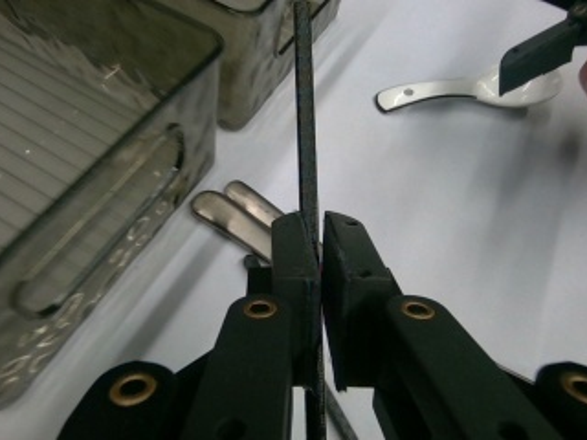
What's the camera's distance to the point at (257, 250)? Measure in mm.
195 millimetres

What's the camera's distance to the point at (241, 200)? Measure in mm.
207 millimetres

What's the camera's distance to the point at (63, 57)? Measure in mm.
226 millimetres

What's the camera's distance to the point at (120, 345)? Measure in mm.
166 millimetres

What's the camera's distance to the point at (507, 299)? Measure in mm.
214 millimetres

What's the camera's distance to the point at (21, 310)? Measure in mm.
120 millimetres

